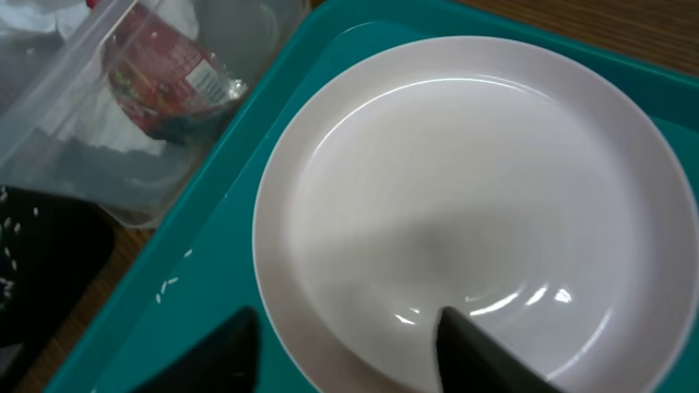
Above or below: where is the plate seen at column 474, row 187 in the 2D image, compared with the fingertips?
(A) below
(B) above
B
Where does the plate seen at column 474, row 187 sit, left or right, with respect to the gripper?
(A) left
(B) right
B
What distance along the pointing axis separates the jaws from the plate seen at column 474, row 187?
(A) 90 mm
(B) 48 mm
A
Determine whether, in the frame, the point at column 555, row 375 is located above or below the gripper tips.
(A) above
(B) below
B
